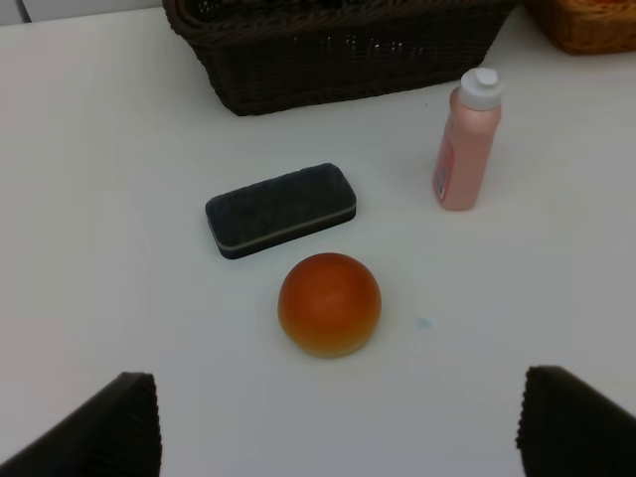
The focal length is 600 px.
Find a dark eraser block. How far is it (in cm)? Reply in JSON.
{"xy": [280, 209], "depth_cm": 45.8}
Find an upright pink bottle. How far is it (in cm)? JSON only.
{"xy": [467, 139], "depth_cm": 41.8}
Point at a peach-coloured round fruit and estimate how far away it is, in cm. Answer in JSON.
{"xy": [330, 303], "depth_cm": 37.7}
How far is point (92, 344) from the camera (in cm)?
40.3
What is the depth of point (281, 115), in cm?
54.8
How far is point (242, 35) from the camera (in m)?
0.451
